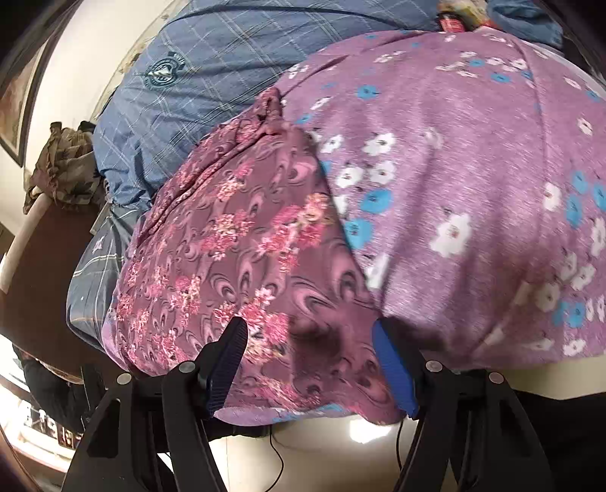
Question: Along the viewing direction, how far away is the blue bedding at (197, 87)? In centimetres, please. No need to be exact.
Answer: 41cm.

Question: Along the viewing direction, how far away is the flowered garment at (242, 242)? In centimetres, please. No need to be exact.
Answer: 20cm.

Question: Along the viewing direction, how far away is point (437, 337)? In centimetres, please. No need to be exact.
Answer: 11cm.

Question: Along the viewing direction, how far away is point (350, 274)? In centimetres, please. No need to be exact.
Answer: 13cm.

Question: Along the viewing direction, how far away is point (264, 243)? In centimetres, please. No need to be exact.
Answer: 18cm.

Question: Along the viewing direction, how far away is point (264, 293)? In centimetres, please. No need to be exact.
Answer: 17cm.

